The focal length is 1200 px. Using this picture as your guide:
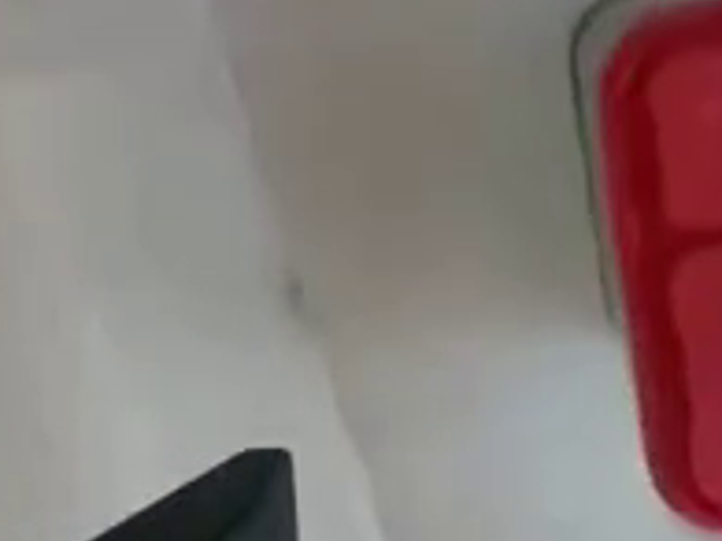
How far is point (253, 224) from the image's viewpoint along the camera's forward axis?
8.95 inches

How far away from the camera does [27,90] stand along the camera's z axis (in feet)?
0.74

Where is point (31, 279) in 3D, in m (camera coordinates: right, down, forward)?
(-0.061, 0.002, 0.235)

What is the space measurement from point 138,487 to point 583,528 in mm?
88

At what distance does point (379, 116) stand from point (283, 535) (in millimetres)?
127

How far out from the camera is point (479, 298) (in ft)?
0.74

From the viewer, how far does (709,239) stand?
13.6 cm

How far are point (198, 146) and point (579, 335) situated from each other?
0.259 ft

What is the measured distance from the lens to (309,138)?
8.74 inches

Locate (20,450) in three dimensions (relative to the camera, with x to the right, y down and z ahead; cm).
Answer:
(-6.6, 3.5, 24.4)

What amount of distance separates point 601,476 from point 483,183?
0.06m

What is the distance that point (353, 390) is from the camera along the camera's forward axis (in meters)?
0.23

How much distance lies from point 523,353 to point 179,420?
0.224 feet

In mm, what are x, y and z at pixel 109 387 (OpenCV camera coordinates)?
(-47, 23, 239)

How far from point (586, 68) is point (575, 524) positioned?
0.09 m

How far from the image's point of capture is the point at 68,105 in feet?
0.74

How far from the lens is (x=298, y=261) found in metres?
0.23

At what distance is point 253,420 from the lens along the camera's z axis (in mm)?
237
